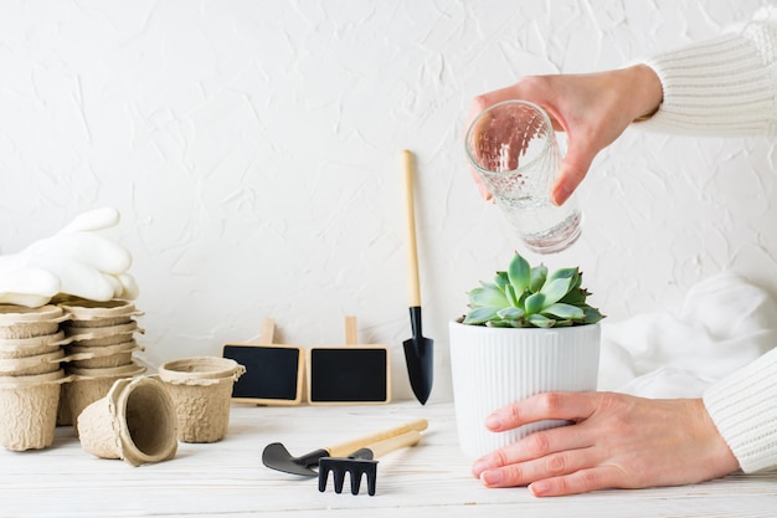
- length estimate for the garden trowel @ 417,343 (cm): 22.3
- the trowel wooden handle @ 411,231 longest dimension (cm): 13.9
- true length of the clear drinking glass @ 524,173 (cm): 10.9
- the trowel wooden handle @ 411,231_width (cm): 0.9
- d(the clear drinking glass @ 524,173, the succulent plant @ 531,298) (cm): 8.5
